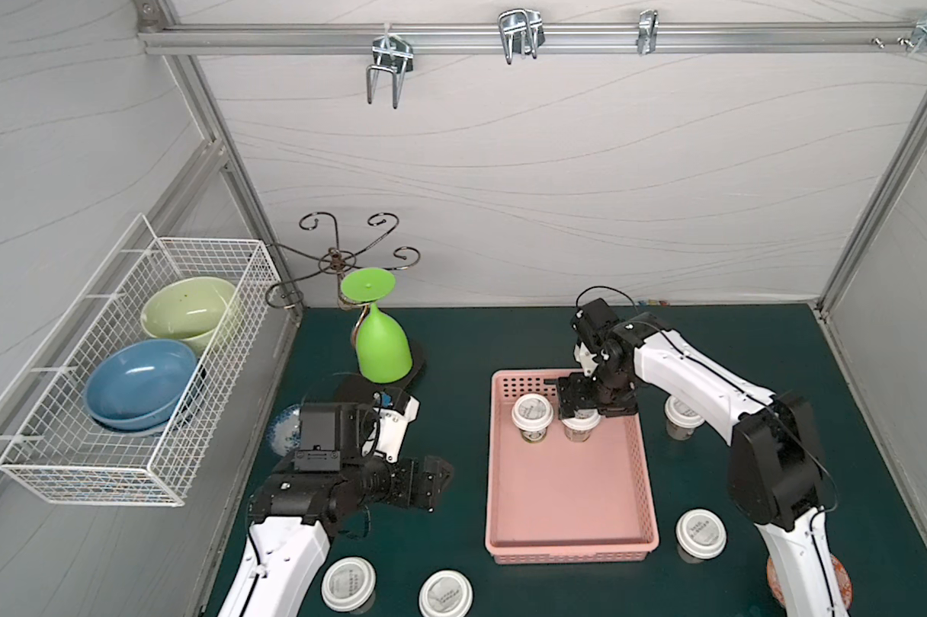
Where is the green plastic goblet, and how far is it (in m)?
(383, 351), 0.854 m
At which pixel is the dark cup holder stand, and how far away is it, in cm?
(335, 260), 85.1 cm
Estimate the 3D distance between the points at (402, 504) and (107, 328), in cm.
42.0
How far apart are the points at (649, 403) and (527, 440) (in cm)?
22.9
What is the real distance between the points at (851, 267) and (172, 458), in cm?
123.0
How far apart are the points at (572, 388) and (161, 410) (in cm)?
53.8
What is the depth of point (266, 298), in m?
0.780
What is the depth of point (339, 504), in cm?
56.8
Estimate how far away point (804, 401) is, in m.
0.600
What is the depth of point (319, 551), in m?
0.529
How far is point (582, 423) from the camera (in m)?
0.960
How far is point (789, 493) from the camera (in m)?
0.595
